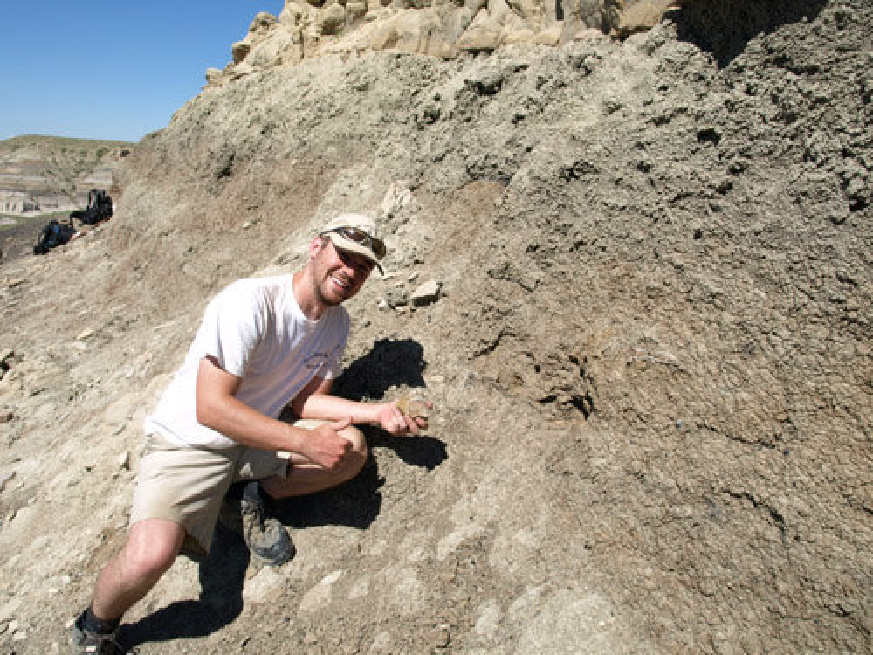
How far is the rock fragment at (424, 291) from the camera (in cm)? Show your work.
Edge pixels: (410, 298), (441, 287)
Actual size ≈ 17.3 cm
Apparent size = sqrt((441 - 410)^2 + (298 - 287)^2) = 33 px
Focal length ≈ 540 px
Depth = focal length * actual size / apparent size = 540 * 17.3 / 33 = 283.1 cm
